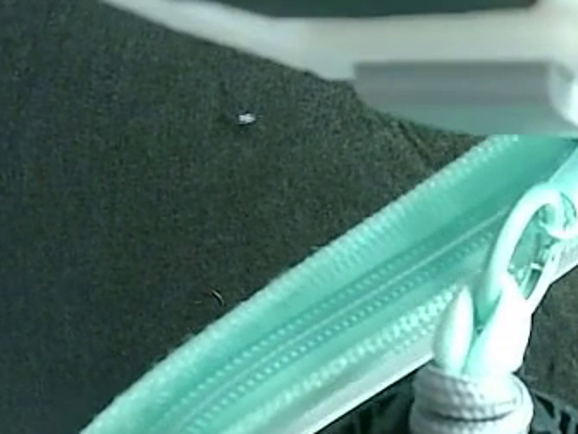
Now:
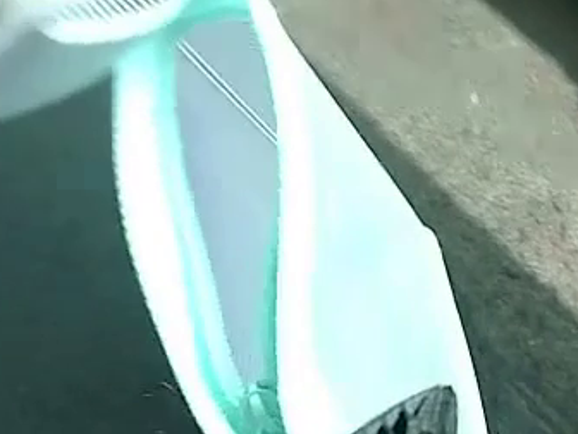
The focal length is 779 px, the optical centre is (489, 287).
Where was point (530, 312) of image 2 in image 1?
out of view
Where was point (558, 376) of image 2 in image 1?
out of view
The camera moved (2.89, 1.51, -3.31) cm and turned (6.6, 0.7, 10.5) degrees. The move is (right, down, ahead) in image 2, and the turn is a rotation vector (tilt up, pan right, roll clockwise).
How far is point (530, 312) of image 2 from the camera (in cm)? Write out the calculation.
Match in image 1: out of view, so can't triangulate
Depth ≈ 38.9 cm
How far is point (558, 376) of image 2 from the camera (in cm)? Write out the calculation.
Match in image 1: out of view, so can't triangulate
Depth ≈ 37.9 cm
